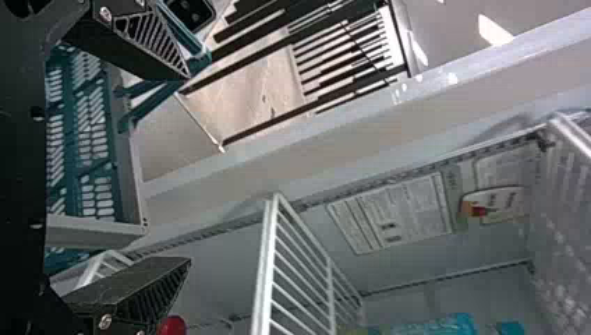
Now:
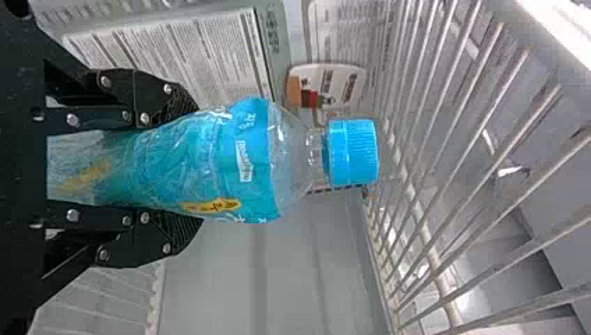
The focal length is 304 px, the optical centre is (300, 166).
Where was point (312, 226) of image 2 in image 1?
[487, 303]
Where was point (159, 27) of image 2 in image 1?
[381, 190]
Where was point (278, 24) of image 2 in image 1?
[455, 176]
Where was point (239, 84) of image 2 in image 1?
[425, 209]
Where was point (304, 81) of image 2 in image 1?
[474, 202]
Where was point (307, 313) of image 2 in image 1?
out of view
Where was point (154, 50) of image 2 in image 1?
[375, 202]
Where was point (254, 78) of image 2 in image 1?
[436, 205]
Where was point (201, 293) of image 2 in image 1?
out of view
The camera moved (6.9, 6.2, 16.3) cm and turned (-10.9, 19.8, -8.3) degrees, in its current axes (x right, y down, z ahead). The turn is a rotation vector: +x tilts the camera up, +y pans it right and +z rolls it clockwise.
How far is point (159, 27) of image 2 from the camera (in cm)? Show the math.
Same point in image 1: (381, 190)
Lens distortion: small
Corrected for the turn = (381, 190) rotated by (10.9, -19.8, 8.3) degrees = (274, 135)
Disparity in x = 274 - 159 = 115 px
Pixels from centre = 274 - 300 = -26 px
Depth = (focal length * move right - pixels from centre * move ahead) / disparity = (304 * 6.9 - (-26) * 16.3) / 115 = (2097.6 - (-423.8)) / 115 = 2521.4 / 115 = 21.9 cm
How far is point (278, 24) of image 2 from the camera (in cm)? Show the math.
Same point in image 1: (455, 176)
Lens distortion: small
Corrected for the turn = (455, 176) rotated by (10.9, -19.8, 8.3) degrees = (340, 132)
Disparity in y = 132 - 24 = 108 px
Pixels from centre = 132 - 166 = -34 px
Depth = (focal length * move down - pixels from centre * move ahead) / disparity = (304 * 6.2 - (-34) * 16.3) / 108 = (1884.8 - (-554.2)) / 108 = 2439 / 108 = 22.6 cm
